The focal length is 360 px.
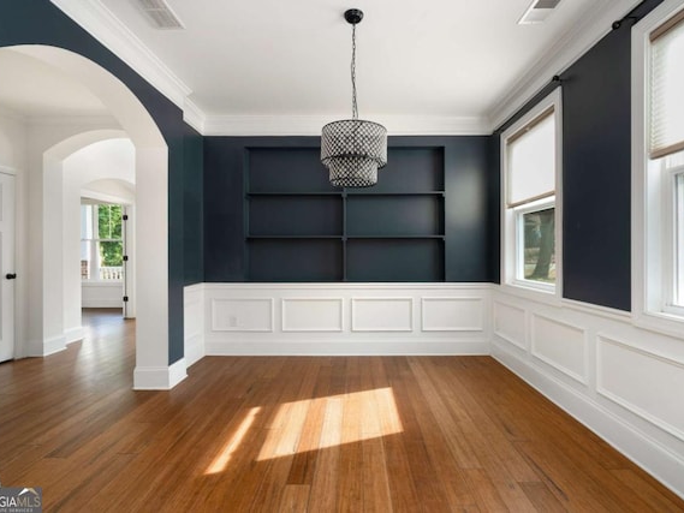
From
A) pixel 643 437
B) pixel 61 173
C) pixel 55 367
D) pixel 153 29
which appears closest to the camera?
pixel 643 437

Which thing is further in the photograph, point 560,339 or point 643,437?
point 560,339

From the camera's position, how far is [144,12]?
2428 millimetres

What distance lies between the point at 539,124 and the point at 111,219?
349 inches

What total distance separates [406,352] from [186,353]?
8.09 ft

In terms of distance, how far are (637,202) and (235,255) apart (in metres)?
3.78

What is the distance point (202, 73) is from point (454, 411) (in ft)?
11.7

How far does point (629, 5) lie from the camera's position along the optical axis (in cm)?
211

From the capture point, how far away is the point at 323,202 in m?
4.51

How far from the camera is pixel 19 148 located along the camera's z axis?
173 inches

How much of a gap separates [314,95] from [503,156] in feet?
6.93

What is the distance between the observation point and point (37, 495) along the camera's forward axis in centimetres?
184

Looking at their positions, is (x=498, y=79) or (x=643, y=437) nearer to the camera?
(x=643, y=437)

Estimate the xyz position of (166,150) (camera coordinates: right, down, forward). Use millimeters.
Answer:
(-1594, -962, 3341)

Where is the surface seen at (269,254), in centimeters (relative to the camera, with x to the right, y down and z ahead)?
(-89, -3, 454)

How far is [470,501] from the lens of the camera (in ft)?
5.77

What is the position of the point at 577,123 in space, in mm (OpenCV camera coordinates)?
(1739, -984, 2642)

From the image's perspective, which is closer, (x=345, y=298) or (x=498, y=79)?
(x=498, y=79)

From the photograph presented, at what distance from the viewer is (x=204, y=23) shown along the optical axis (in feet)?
8.34

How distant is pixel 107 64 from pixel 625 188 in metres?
3.49

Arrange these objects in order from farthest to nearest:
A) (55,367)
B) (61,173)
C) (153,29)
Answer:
(61,173), (55,367), (153,29)

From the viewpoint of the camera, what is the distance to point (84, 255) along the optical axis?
833 centimetres

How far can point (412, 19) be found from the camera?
2461mm
